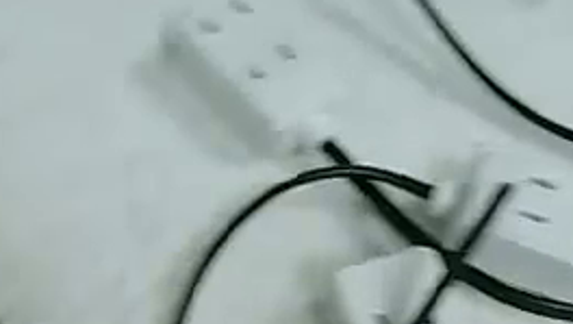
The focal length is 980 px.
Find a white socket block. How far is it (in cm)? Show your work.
Location: (244, 51)
Edge pixels: (210, 4), (318, 143)
Size in the image = √((318 − 210)² + (143 − 4)²) = 176 px
True size ≈ 5.4 cm
Depth = focal length × true size ÷ size in the image = 980 × 5.4 ÷ 176 = 30.1 cm
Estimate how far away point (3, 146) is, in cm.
30.2
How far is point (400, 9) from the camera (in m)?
0.320
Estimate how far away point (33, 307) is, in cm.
27.5
